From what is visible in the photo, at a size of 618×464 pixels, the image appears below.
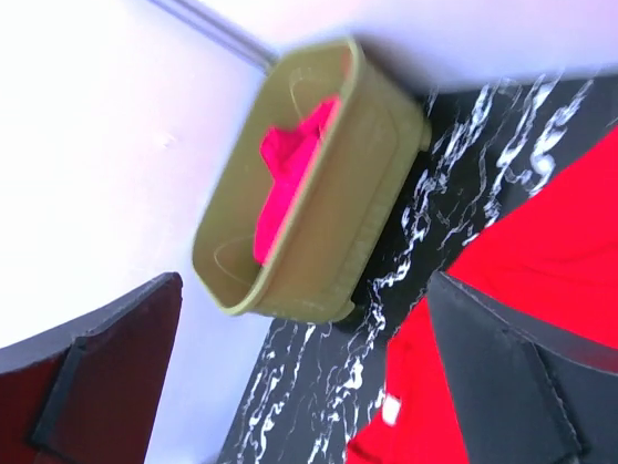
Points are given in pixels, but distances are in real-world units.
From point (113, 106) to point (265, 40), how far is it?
25.2 cm

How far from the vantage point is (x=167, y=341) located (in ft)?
0.447

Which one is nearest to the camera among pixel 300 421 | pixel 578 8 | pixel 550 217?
pixel 578 8

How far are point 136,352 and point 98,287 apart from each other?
62.0cm

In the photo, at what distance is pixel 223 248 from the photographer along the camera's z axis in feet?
2.398

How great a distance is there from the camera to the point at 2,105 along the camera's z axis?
55.6 cm

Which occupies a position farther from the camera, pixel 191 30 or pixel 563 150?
pixel 191 30

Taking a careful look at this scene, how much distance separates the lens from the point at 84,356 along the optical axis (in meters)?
0.086

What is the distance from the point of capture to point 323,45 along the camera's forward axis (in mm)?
559

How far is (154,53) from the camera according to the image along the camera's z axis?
0.634m

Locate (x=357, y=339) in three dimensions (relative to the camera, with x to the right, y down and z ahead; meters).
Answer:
(0.065, 0.144, 0.584)

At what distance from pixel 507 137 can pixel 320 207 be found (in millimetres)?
229

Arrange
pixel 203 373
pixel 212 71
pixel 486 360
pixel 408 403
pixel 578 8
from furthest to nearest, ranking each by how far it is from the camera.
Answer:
pixel 203 373 > pixel 212 71 > pixel 408 403 > pixel 578 8 > pixel 486 360

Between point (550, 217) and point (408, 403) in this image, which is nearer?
point (550, 217)

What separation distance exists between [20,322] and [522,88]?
2.425 ft

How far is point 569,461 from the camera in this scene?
72 millimetres

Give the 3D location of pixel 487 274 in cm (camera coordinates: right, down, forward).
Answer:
(18.9, 4.4, 45.7)

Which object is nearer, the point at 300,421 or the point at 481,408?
the point at 481,408

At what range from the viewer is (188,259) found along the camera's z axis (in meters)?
0.726

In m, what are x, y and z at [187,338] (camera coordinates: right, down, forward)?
(-0.210, 0.184, 0.752)

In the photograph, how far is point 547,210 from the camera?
427mm

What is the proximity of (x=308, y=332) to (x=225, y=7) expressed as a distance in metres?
0.492

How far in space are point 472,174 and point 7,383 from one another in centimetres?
52.2
